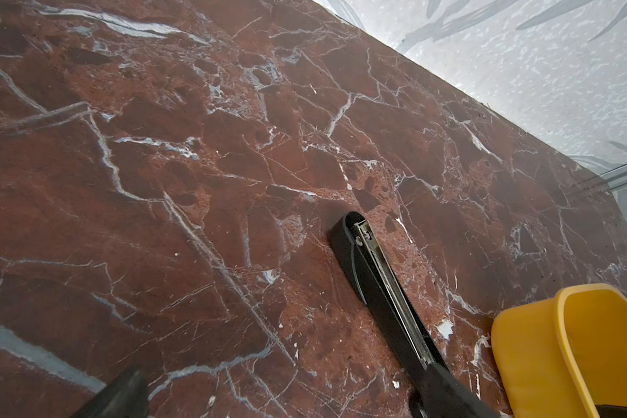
Give the lateral move that would center the gripper on the yellow tray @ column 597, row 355. I need it in cm. Just the number. Positive means right.
+33.7
How far should I advance the hand so its fingertips are level with the yellow tray? I need it in cm. Just the number.
14.0
